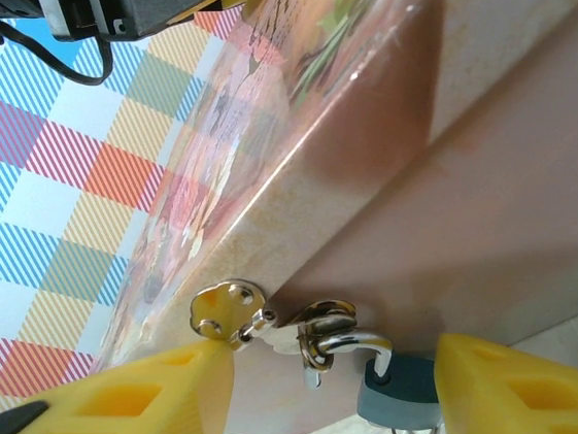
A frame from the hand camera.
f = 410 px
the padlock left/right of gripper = right
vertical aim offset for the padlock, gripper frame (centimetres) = down by 1.2
